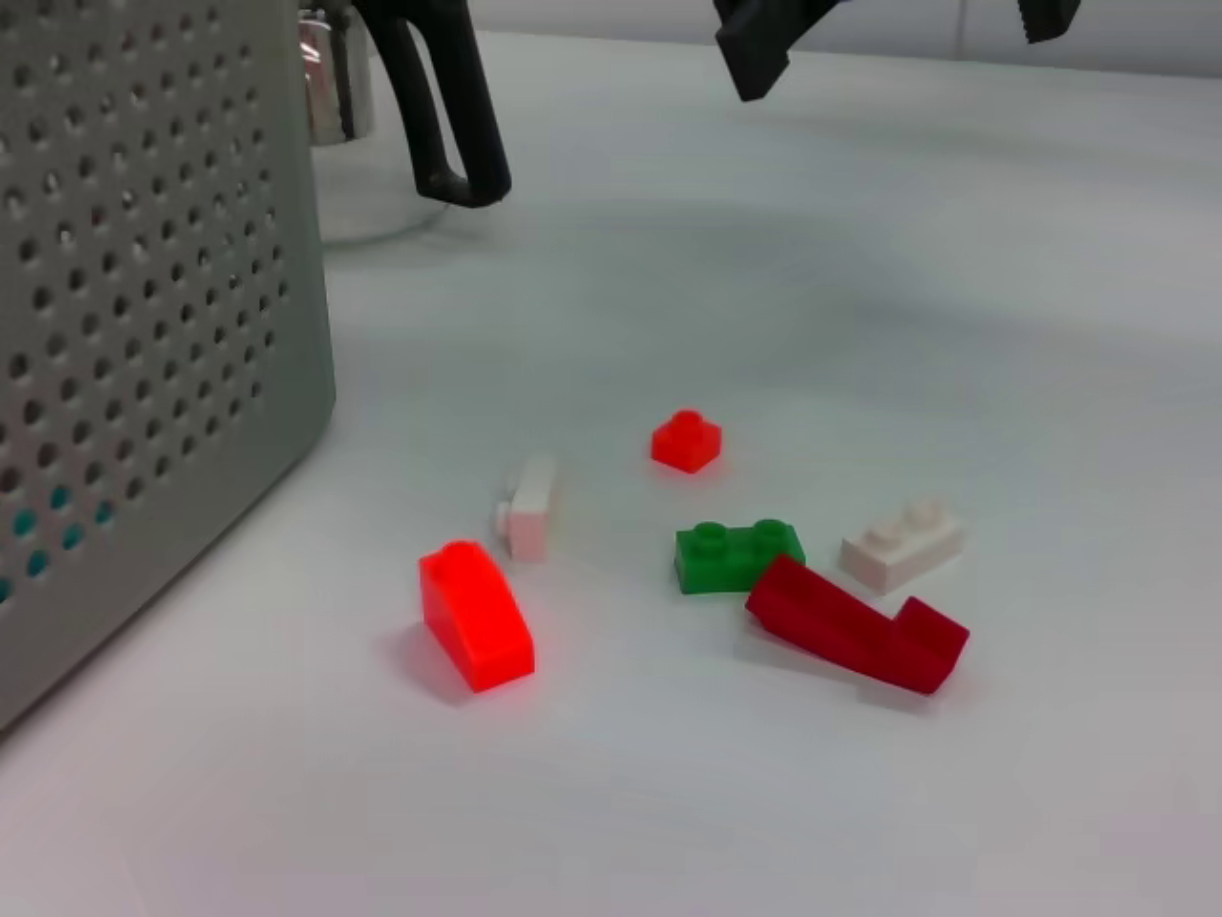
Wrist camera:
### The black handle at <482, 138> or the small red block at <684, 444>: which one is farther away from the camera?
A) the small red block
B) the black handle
B

